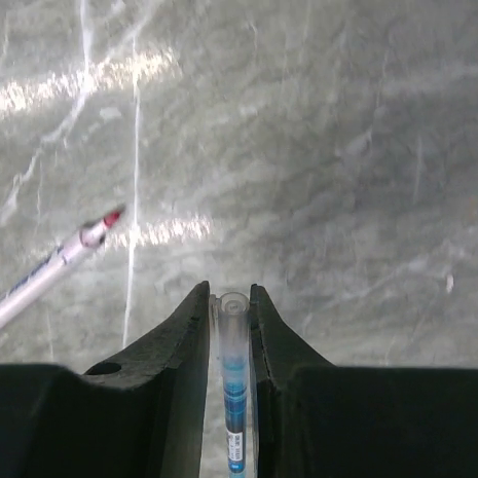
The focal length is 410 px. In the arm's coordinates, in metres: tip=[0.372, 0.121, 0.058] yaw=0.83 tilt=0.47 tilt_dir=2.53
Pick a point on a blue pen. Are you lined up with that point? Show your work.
Blue pen: pixel (233, 390)
Where the gripper would land: (229, 294)
Gap right in the image: about 0.002 m
Gap up in the image: about -0.042 m
Image right, in the arm's axes = (cos(yaw), sin(yaw)) = (cos(0.83), sin(0.83)) = (0.675, 0.738)
Image up, in the arm's axes = (-sin(yaw), cos(yaw)) = (-0.738, 0.675)
Move = gap right * image right + gap up * image up = 0.002 * (0.675, 0.738) + (-0.042) * (-0.738, 0.675) = (0.032, -0.027) m
Target = tip + move = (0.372, 0.121) + (0.032, -0.027) = (0.404, 0.094) m
Length of the move = sqrt(0.032^2 + (-0.027)^2) = 0.042 m
Lined up (within 0.02 m)? 0.042 >= 0.02, so no
